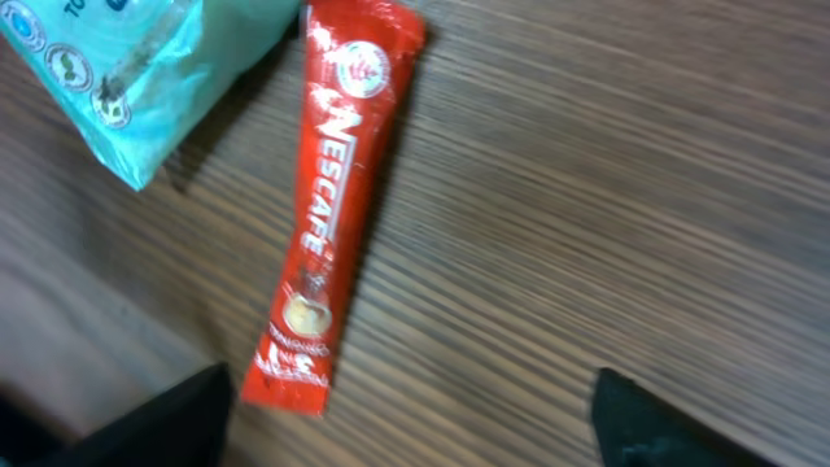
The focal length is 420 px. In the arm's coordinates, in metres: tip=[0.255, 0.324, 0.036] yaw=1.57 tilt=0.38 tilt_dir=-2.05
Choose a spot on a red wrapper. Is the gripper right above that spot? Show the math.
Red wrapper: at (365, 33)
Spot straight below the gripper: (461, 301)
Offset right in the image ≈ -0.026 m
Offset up in the image ≈ 0.081 m
Image right, in the arm's axes = (cos(yaw), sin(yaw)) = (cos(1.57), sin(1.57)) = (0.001, 1.000)
Image up, in the arm's axes = (-sin(yaw), cos(yaw)) = (-1.000, 0.001)
Move = offset right × image right + offset up × image up = -0.026 × (0.001, 1.000) + 0.081 × (-1.000, 0.001) = (-0.081, -0.026) m
New position = tip + move = (0.255, 0.324) + (-0.081, -0.026) = (0.174, 0.298) m
Distance to move = √((-0.081)² + (-0.026)²) = 0.085 m
Lined up (within 0.02 m)? 0.085 ≥ 0.02, so no
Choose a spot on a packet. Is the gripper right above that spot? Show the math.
Packet: at (136, 62)
Spot straight below the gripper: (461, 301)
Offset right in the image ≈ -0.099 m
Offset up in the image ≈ 0.076 m
Image right, in the arm's axes = (cos(yaw), sin(yaw)) = (cos(1.57), sin(1.57)) = (0.001, 1.000)
Image up, in the arm's axes = (-sin(yaw), cos(yaw)) = (-1.000, 0.001)
Move = offset right × image right + offset up × image up = -0.099 × (0.001, 1.000) + 0.076 × (-1.000, 0.001) = (-0.076, -0.099) m
New position = tip + move = (0.255, 0.324) + (-0.076, -0.099) = (0.179, 0.225) m
Distance to move = √((-0.076)² + (-0.099)²) = 0.125 m
Lined up (within 0.02 m)? 0.125 ≥ 0.02, so no
